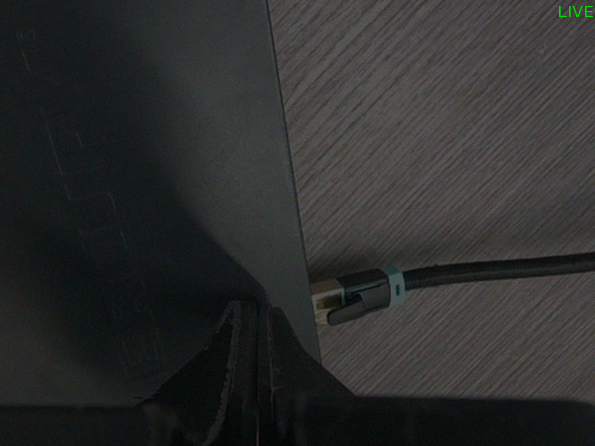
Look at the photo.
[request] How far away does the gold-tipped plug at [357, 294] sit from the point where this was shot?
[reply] About 17 cm.
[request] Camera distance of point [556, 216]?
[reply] I'd say 21 cm.
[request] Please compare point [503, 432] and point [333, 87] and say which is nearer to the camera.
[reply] Pretty sure it's point [503, 432].
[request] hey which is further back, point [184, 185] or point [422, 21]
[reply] I'd go with point [422, 21].
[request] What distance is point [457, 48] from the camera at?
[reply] Point [457, 48] sits about 18 cm away.
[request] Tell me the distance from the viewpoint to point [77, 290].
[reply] It's 13 cm away.
